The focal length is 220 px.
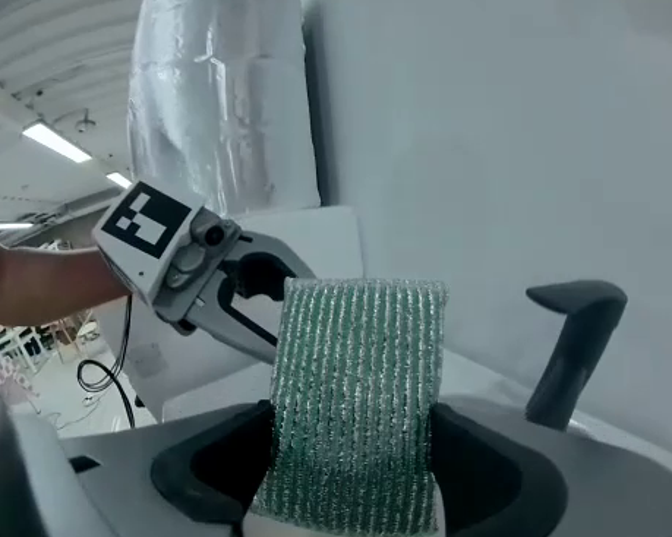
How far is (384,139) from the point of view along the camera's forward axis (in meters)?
0.371

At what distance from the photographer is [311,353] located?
94 mm

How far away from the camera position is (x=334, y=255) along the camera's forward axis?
18.16 inches

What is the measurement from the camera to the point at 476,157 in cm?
24.9

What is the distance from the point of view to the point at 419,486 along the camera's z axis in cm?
5.8

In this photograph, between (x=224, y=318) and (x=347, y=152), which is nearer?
(x=224, y=318)

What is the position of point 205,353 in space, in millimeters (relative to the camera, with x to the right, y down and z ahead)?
(-227, 141, 335)

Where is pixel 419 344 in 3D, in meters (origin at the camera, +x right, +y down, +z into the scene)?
(0.036, 0.033, 0.088)

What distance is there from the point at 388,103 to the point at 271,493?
1.606 ft

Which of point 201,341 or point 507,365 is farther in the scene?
point 201,341

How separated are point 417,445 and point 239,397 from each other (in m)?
0.281

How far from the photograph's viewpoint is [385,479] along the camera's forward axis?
0.062 m

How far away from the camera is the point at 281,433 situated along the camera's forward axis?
0.075 m

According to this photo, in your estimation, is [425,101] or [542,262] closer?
[542,262]

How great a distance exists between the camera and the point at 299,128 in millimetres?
445

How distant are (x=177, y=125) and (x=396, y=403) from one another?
1.655 ft

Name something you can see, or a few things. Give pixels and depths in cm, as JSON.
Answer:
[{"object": "scrubber", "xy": [356, 413], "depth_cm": 7.7}]

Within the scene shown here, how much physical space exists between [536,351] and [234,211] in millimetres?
539
